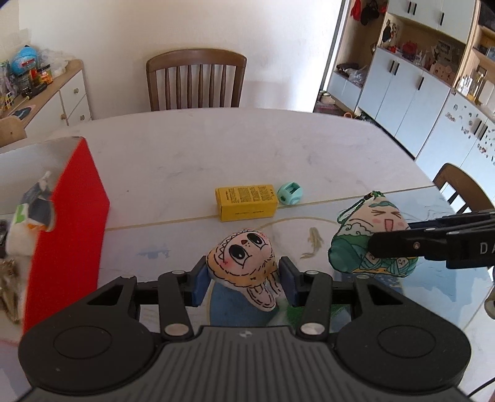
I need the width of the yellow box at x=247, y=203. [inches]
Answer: 1.6 inches
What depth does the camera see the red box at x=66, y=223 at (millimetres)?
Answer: The camera is 158 millimetres from the red box at x=66, y=223.
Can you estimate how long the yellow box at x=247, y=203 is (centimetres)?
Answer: 7.2 centimetres.
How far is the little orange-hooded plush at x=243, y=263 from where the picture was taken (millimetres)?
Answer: Around 136 millimetres.
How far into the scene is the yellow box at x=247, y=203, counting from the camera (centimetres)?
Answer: It's about 26.9 centimetres away.
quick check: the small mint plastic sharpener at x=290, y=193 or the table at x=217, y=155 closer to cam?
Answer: It's the small mint plastic sharpener.
